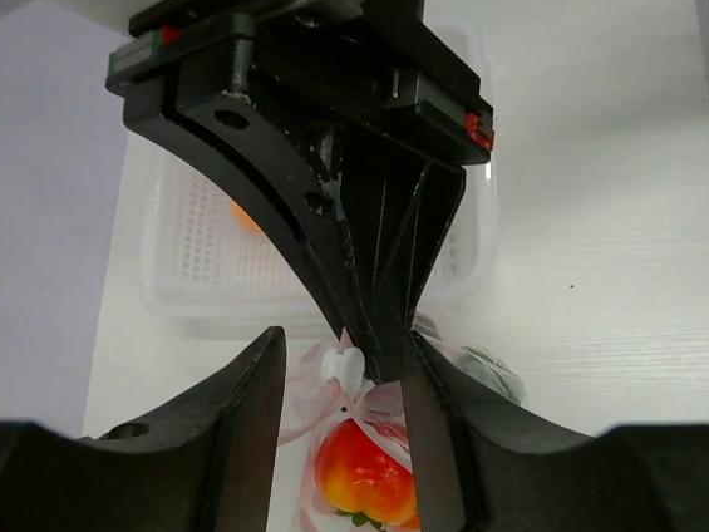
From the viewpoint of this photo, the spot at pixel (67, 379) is 59.2 centimeters away.
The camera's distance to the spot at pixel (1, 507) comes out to 3.4 centimeters.
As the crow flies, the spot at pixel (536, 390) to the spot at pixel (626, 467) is 42.3 centimeters.
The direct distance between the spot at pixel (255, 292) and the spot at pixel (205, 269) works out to 6.5 centimeters.
